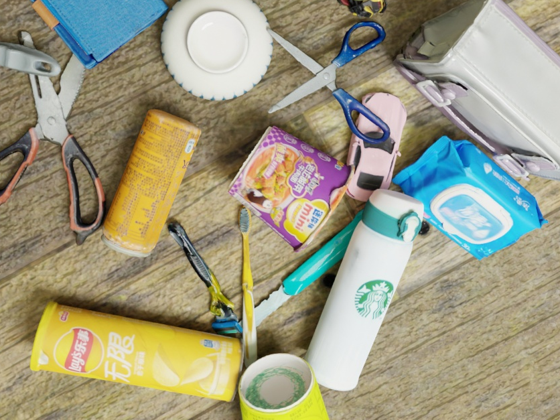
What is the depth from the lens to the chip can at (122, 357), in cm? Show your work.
Edges: (35, 334), (239, 374)
True size across the line of sight ~ 22.3 cm
Apparent size = sqrt((239 - 35)**2 + (374 - 334)**2) = 208 px
Focal length ~ 610 px
Distance = focal length * true size / apparent size = 610 * 22.3 / 208 = 65.4 cm
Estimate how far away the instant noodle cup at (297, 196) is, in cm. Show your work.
Edges: (247, 157), (331, 214)
True size across the line of sight ~ 10.5 cm
Apparent size = sqrt((331 - 247)**2 + (214 - 157)**2) = 102 px
Distance = focal length * true size / apparent size = 610 * 10.5 / 102 = 62.8 cm
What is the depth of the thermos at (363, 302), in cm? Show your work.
Edges: (403, 193), (325, 387)
True size across the line of sight ~ 22.8 cm
Apparent size = sqrt((403 - 325)**2 + (387 - 193)**2) = 209 px
Distance = focal length * true size / apparent size = 610 * 22.8 / 209 = 66.5 cm
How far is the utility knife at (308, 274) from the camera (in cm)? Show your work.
Edges: (254, 315), (361, 219)
True size across the line of sight ~ 16.4 cm
Apparent size = sqrt((361 - 254)**2 + (315 - 219)**2) = 144 px
Distance = focal length * true size / apparent size = 610 * 16.4 / 144 = 69.5 cm
